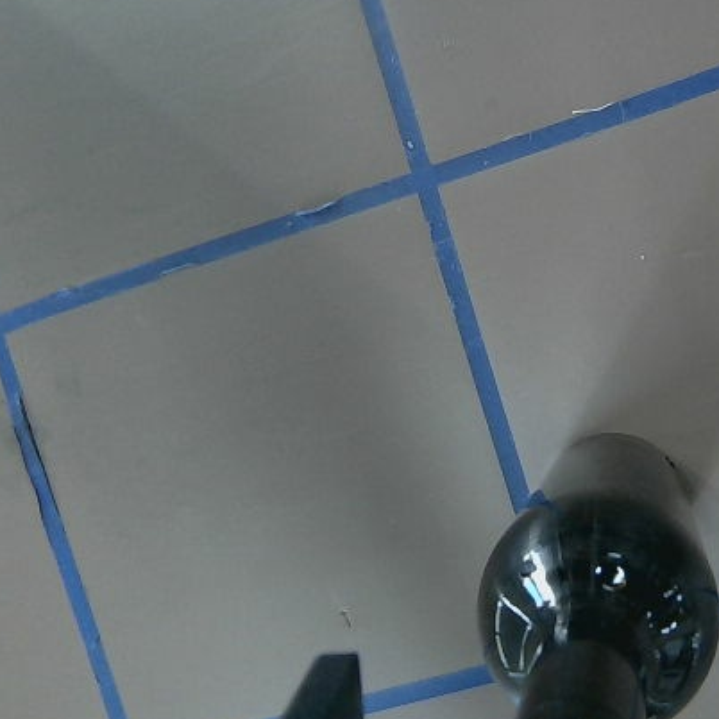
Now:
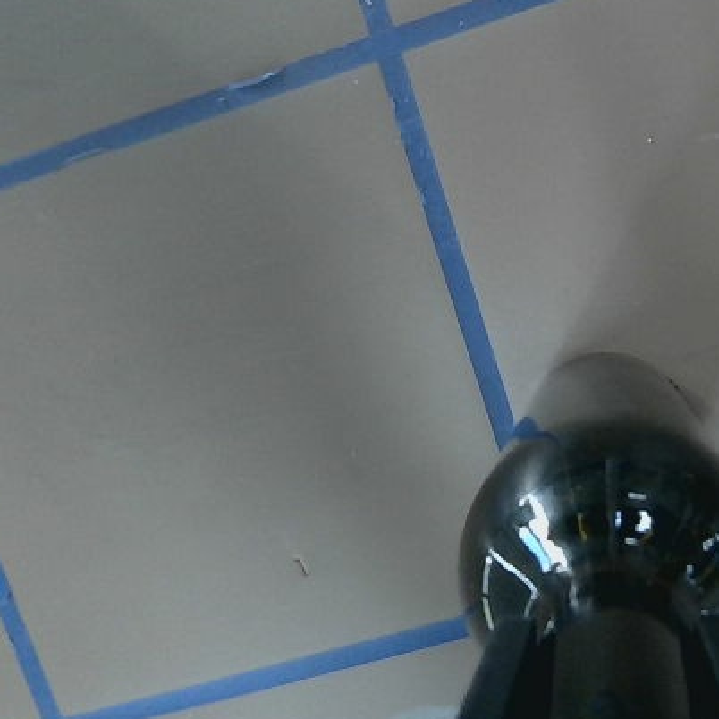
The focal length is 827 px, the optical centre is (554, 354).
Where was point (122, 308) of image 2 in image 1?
[202, 395]
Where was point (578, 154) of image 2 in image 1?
[583, 268]
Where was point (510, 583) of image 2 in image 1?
[514, 621]
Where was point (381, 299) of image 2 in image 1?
[418, 389]
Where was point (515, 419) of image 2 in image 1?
[530, 491]
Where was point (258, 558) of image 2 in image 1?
[310, 611]
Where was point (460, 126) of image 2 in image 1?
[485, 245]
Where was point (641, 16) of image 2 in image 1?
[634, 156]
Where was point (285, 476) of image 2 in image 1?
[334, 539]
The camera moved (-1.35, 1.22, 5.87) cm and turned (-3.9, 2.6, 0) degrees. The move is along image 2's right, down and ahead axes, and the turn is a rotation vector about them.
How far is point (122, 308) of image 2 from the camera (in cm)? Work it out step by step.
Match in image 1: (202, 395)
Lens distortion: small
Corrected for the turn = (202, 395) rotated by (3.9, -2.6, 0) degrees = (157, 339)
Parallax in x = 157 − 122 = 35 px
Pixels from centre = 157 − 554 = -397 px
Depth = (focal length × move right − pixels from centre × move ahead) ÷ parallax = (827 × (-1.35) − (-397) × 5.87) ÷ 35 = (-1116.45 − (-2330.39)) ÷ 35 = 1213.94 ÷ 35 = 34.7 cm
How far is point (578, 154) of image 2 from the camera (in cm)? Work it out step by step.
Match in image 1: (583, 268)
Lens distortion: small
Corrected for the turn = (583, 268) rotated by (3.9, -2.6, 0) degrees = (546, 211)
Parallax in y = 211 − 154 = 57 px
Pixels from centre = 211 − 354 = -143 px
Depth = (focal length × move down − pixels from centre × move ahead) ÷ parallax = (827 × 1.22 − (-143) × 5.87) ÷ 57 = (1008.94 − (-839.41)) ÷ 57 = 1848.35 ÷ 57 = 32.4 cm
